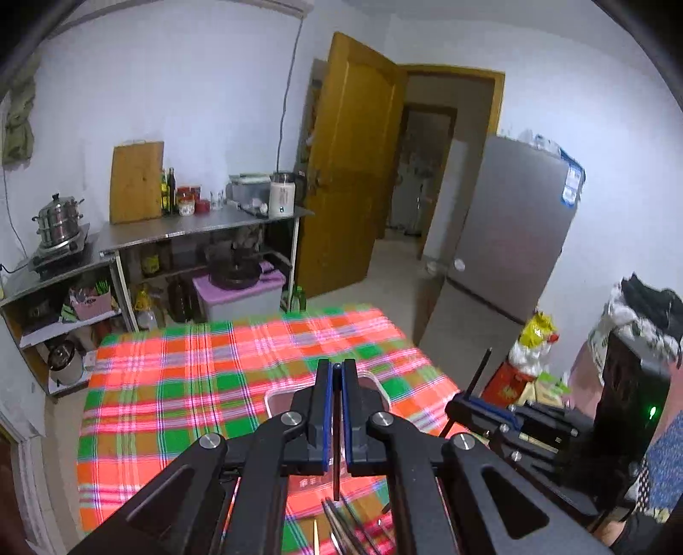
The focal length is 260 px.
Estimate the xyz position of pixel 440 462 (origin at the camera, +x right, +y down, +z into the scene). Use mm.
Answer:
(30, 48, 61)

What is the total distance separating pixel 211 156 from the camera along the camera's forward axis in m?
1.283

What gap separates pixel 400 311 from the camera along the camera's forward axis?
2.104 m

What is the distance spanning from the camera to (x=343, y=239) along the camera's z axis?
77.56 inches

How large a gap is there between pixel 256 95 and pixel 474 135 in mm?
2270

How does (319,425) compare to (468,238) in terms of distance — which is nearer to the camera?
(319,425)

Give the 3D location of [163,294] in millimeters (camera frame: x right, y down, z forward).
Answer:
(-1116, -27, 1404)

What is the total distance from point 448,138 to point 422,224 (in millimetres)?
1576

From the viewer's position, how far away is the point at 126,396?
0.344 m

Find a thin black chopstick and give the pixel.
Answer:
(336, 465)

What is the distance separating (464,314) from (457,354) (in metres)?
0.245

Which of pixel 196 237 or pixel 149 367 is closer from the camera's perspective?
pixel 149 367

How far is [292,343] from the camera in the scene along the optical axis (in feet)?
1.903

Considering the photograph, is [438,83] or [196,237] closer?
[196,237]

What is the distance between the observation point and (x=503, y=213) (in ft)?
3.144

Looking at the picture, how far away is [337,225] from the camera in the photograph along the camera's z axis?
6.030 ft

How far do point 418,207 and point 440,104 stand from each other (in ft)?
5.885

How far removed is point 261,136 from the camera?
143.3cm
